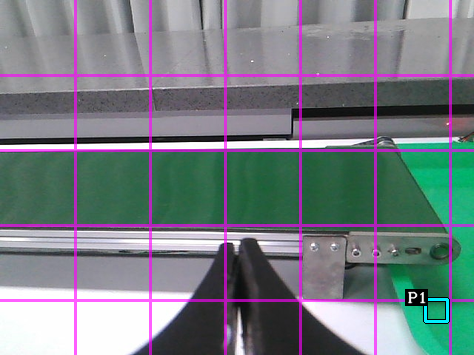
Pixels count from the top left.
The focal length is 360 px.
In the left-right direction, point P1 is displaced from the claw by 15.9 centimeters right.
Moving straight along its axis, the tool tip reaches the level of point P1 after 14.1 centimeters.
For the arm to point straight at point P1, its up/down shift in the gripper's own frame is 14.0 centimeters down.
